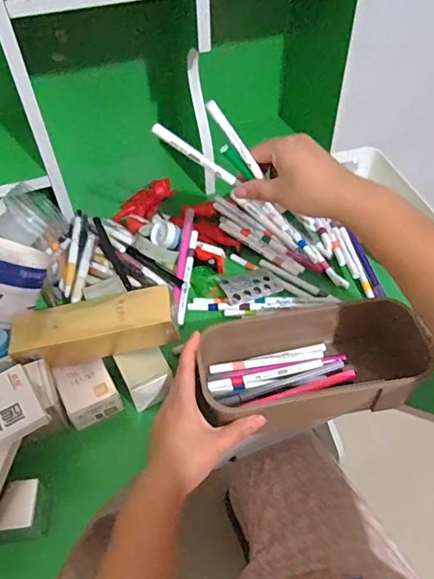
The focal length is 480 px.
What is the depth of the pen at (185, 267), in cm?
64.6
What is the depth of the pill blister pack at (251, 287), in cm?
63.7
